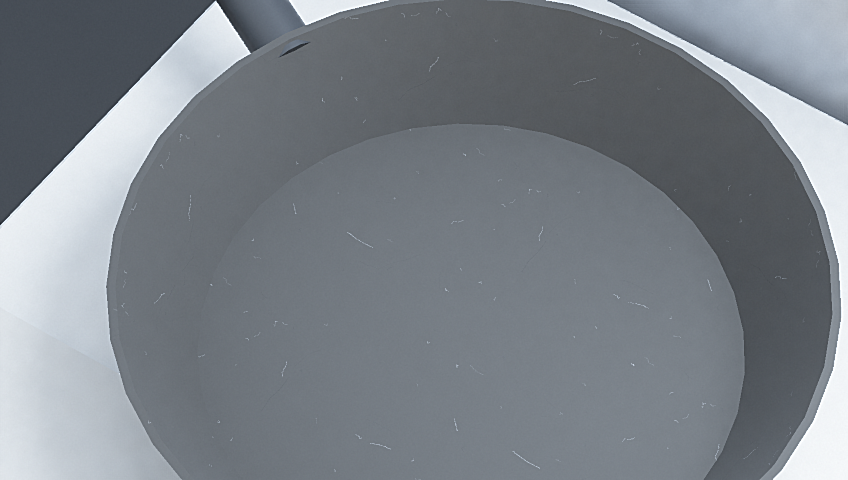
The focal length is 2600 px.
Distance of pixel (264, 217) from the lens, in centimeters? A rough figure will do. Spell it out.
Ninety-one centimetres
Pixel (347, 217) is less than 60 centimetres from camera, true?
No
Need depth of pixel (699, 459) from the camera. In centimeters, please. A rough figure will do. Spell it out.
Eighty-six centimetres
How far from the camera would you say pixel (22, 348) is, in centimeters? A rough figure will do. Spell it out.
Eighty-nine centimetres
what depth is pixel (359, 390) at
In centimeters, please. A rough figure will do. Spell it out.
Eighty-seven centimetres
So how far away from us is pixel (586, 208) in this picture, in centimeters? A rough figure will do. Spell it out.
Ninety-one centimetres
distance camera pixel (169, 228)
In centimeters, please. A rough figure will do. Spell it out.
Eighty-eight centimetres
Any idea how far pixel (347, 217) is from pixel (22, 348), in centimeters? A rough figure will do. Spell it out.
Twelve centimetres
